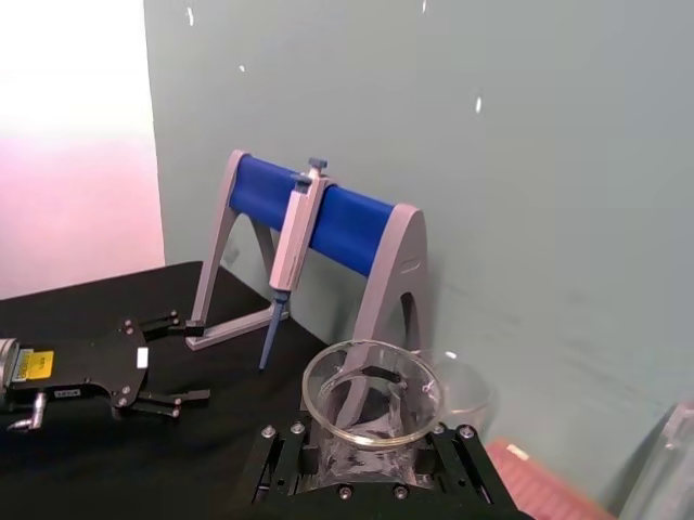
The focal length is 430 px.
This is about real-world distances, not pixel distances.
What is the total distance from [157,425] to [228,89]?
1.736 ft

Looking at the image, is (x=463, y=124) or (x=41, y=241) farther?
(x=41, y=241)

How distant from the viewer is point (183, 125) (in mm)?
870

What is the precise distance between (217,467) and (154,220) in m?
0.799

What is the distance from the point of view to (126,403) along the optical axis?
0.340 metres

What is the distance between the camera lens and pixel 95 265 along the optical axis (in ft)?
3.352

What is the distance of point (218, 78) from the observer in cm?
72.9

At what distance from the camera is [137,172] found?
1001 mm

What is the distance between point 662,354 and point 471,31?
31.2cm

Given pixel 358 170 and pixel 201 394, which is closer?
pixel 201 394

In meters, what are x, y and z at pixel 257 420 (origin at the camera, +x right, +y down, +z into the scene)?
(-0.099, 0.184, 0.486)

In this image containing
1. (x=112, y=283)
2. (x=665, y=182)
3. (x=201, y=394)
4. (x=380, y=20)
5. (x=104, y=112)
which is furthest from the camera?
(x=104, y=112)

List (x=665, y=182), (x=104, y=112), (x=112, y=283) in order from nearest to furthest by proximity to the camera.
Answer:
(x=665, y=182)
(x=112, y=283)
(x=104, y=112)

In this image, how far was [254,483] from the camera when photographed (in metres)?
0.119

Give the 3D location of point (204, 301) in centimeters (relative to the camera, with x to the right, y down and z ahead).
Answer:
(-19.1, 5.7, 58.2)

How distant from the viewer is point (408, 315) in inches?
17.13

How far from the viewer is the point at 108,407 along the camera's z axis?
18.93 inches

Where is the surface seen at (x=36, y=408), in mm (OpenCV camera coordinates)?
(-237, 115, 326)

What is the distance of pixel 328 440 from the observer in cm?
13.4

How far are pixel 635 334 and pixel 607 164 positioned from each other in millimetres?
135

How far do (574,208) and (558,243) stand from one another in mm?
32

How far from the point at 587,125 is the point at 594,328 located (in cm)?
16.6
